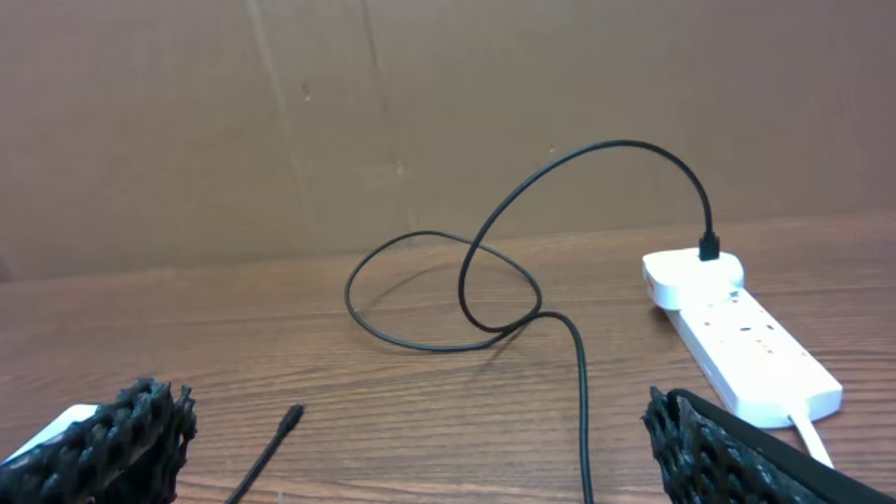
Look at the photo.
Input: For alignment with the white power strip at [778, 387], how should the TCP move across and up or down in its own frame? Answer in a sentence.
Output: The gripper should go 22.0 cm to the right and 14.1 cm down.
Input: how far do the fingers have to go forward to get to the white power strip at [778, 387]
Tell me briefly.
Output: It's 16.3 cm.
